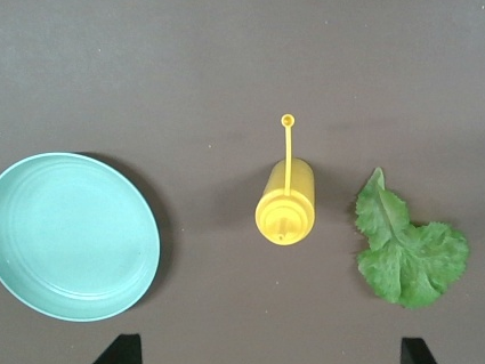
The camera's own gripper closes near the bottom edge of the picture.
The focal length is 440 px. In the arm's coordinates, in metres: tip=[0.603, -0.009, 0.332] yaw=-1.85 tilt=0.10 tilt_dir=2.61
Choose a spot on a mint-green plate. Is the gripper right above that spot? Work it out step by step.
Mint-green plate: at (71, 235)
Spot straight below the gripper: (293, 215)
Error right in the picture ≈ -0.261 m
Error up in the picture ≈ -0.063 m
Picture right, in the arm's axes = (cos(yaw), sin(yaw)) = (cos(-1.85), sin(-1.85)) = (-0.276, -0.961)
Picture up, in the arm's axes = (-sin(yaw), cos(yaw)) = (0.961, -0.276)
Move = error right * picture right + error up * picture up = -0.261 * (-0.276, -0.961) + (-0.063) * (0.961, -0.276) = (0.011, 0.268) m
Target = tip + move = (0.603, -0.009) + (0.011, 0.268) = (0.614, 0.259) m
Distance to move = sqrt(0.011^2 + 0.268^2) = 0.268 m
Lined up (within 0.02 m)? 0.268 >= 0.02, so no
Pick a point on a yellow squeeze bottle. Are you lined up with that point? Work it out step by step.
Yellow squeeze bottle: at (284, 212)
Spot straight below the gripper: (293, 215)
Error right in the picture ≈ -0.006 m
Error up in the picture ≈ 0.002 m
Picture right, in the arm's axes = (cos(yaw), sin(yaw)) = (cos(-1.85), sin(-1.85)) = (-0.276, -0.961)
Picture up, in the arm's axes = (-sin(yaw), cos(yaw)) = (0.961, -0.276)
Move = error right * picture right + error up * picture up = -0.006 * (-0.276, -0.961) + 0.002 * (0.961, -0.276) = (0.004, 0.005) m
Target = tip + move = (0.603, -0.009) + (0.004, 0.005) = (0.607, -0.004) m
Distance to move = sqrt(0.004^2 + 0.005^2) = 0.006 m
Lined up (within 0.02 m)? 0.006 < 0.02, so yes
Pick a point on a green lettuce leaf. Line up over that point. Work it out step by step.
Green lettuce leaf: at (411, 264)
Spot straight below the gripper: (293, 215)
Error right in the picture ≈ 0.126 m
Error up in the picture ≈ -0.098 m
Picture right, in the arm's axes = (cos(yaw), sin(yaw)) = (cos(-1.85), sin(-1.85)) = (-0.276, -0.961)
Picture up, in the arm's axes = (-sin(yaw), cos(yaw)) = (0.961, -0.276)
Move = error right * picture right + error up * picture up = 0.126 * (-0.276, -0.961) + (-0.098) * (0.961, -0.276) = (-0.129, -0.094) m
Target = tip + move = (0.603, -0.009) + (-0.129, -0.094) = (0.474, -0.103) m
Distance to move = sqrt((-0.129)^2 + (-0.094)^2) = 0.160 m
Lined up before the move (within 0.02 m)? 0.160 >= 0.02, so no
